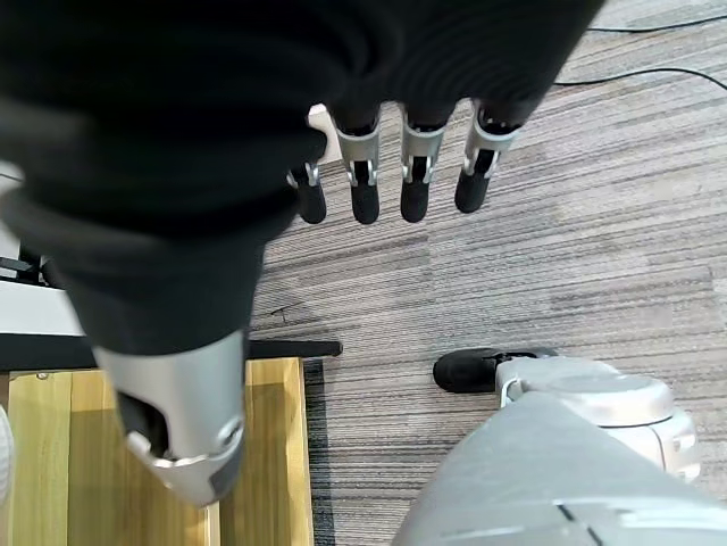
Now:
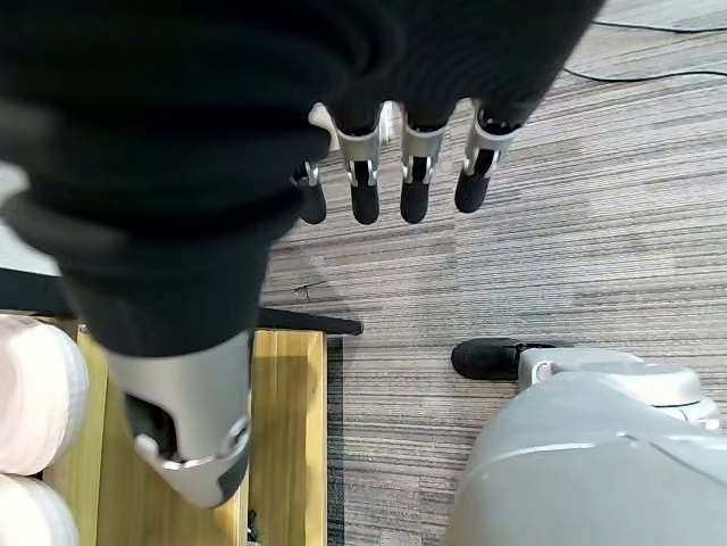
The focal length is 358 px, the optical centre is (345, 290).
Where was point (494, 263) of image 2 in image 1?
[469, 272]
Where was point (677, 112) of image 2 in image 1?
[637, 110]
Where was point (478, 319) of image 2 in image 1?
[457, 330]
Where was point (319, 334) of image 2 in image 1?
[295, 360]
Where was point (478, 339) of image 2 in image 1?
[459, 351]
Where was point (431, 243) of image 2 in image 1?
[405, 257]
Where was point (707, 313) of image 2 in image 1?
[685, 310]
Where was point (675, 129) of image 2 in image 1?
[636, 127]
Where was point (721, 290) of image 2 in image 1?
[697, 286]
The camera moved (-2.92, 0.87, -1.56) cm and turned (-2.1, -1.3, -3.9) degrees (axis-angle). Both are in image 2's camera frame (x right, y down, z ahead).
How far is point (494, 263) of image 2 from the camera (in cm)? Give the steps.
Same point in image 1: (469, 272)
Lens distortion: small
Corrected for the turn = (469, 272) rotated by (2.1, 1.3, 3.9) degrees = (480, 267)
Disparity in x = 480 - 494 = -14 px
Pixels from centre = 480 - 345 = 135 px
Depth = (focal length * move right - pixels from centre * move ahead) / disparity = (358 * (-2.92) - 135 * (-1.56)) / (-14) = (-1045.36 - (-210.6)) / (-14) = -834.76 / (-14) = 59.6 cm
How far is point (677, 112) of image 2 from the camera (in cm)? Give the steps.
Same point in image 1: (637, 110)
Lens distortion: small
Corrected for the turn = (637, 110) rotated by (2.1, 1.3, 3.9) degrees = (669, 111)
Disparity in x = 669 - 677 = -8 px, too small to triangulate
Estimated depth ~ 52.8 cm
